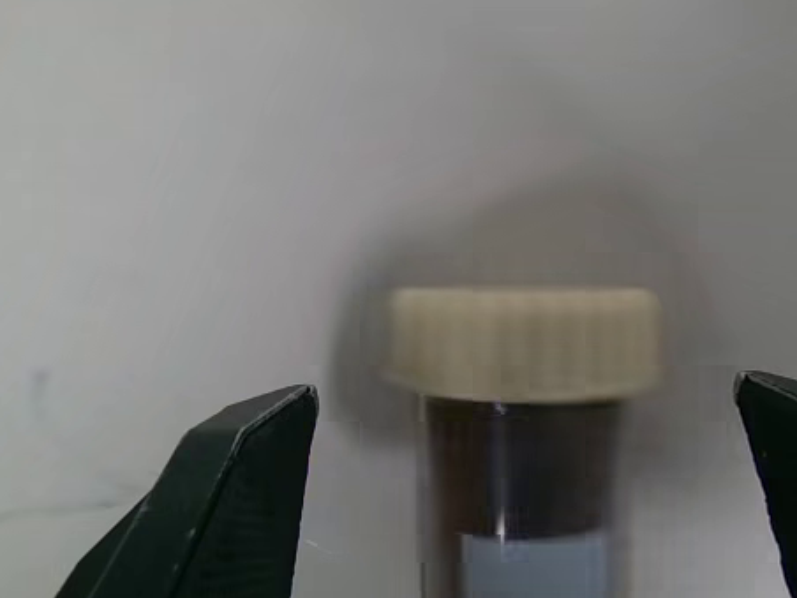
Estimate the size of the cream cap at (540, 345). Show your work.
Real span ≈ 3.6 cm
Opposite edges: (385, 345), (660, 345)
Span in the image = 660 - 385 = 275 px
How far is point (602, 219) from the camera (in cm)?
10.8
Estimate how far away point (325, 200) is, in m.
0.11
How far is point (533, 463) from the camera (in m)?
0.09
